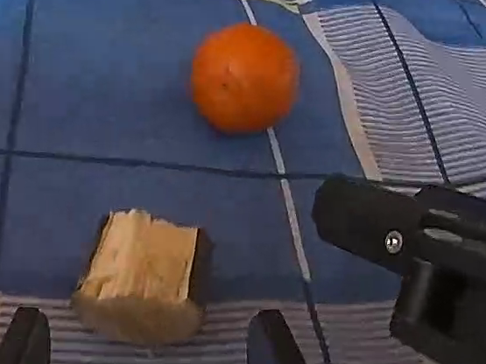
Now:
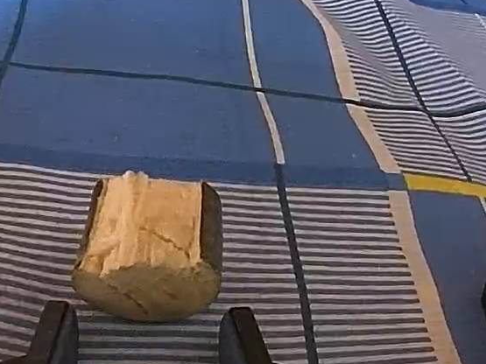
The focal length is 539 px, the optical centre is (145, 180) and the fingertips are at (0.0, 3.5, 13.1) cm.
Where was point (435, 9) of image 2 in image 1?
[450, 46]
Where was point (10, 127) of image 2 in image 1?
[26, 245]
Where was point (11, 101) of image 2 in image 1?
[22, 207]
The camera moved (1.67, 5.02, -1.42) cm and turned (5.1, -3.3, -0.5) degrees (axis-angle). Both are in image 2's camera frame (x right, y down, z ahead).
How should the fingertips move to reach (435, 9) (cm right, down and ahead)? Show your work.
Same point in image 1: (450, 46)
Lens distortion: too large to triangulate
Estimated depth ≈ 27.2 cm
Right of the camera ≈ 17.1 cm
Down from the camera ≈ -10.1 cm
From the fingertips = (right, down, depth) - fingertips = (17.1, -10.1, 27.2) - (0.0, 3.5, 13.1) = (17.1, -13.6, 14.1) cm
Between the fingers? no
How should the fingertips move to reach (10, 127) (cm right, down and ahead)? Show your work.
Same point in image 1: (26, 245)
Lens distortion: small
Corrected for the turn = (26, 245) rotated by (-5.1, 3.3, 0.5) degrees = (56, 292)
Parallax in y = 292 - 127 = 165 px
Pixels from centre = 292 - 180 = 112 px
Depth = (focal length × move down - pixels from centre × move ahead) / parallax = (539 × 5.02 - 112 × (-1.42)) / 165 = (2705.78 - (-159.04)) / 165 = 2864.82 / 165 = 17.4 cm
Right of the camera = (x - centre x) × depth / focal length = (10 - 145) × 17.4 / 539 = -4.4 cm
Down from the camera = (y - centre y) × depth / focal length = (127 - 180) × 17.4 / 539 = -1.7 cm
From the fingertips = (right, down, depth) - fingertips = (-4.4, -1.7, 17.4) - (0.0, 3.5, 13.1) = (-4.4, -5.2, 4.3) cm
Between the fingers? no
